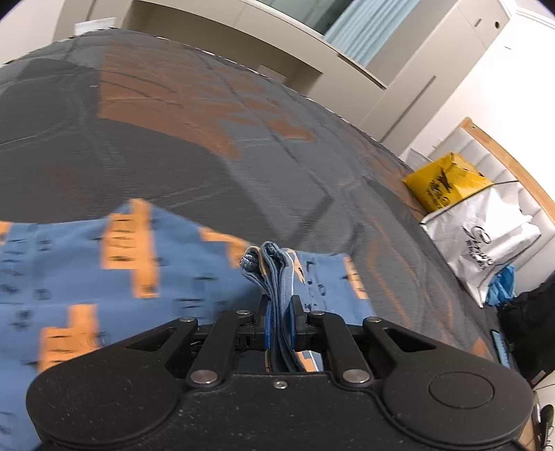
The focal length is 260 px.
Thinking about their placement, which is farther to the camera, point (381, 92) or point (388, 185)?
point (381, 92)

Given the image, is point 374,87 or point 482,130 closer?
point 482,130

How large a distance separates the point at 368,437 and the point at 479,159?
66.66 inches

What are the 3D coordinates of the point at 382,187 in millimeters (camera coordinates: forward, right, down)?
(755, 315, -162)

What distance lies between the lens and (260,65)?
1727 millimetres

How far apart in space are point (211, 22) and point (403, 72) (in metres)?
1.46

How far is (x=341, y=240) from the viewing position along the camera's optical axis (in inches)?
15.51

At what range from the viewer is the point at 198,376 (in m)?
0.06

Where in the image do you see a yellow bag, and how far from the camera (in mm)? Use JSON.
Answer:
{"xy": [447, 184], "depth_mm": 746}

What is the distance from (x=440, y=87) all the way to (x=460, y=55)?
0.37m

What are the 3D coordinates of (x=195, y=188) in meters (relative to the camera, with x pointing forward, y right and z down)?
(0.292, -0.103, -0.061)

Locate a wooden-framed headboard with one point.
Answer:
(503, 156)

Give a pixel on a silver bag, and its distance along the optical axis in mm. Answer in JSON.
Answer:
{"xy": [486, 239], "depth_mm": 551}

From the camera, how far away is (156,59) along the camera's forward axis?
548mm

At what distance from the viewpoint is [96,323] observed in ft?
0.42

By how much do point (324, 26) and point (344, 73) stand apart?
834 mm

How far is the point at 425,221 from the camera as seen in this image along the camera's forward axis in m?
0.73

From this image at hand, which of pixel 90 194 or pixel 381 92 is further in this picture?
pixel 381 92

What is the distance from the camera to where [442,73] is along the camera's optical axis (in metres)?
1.44

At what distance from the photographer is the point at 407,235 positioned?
59.6 cm
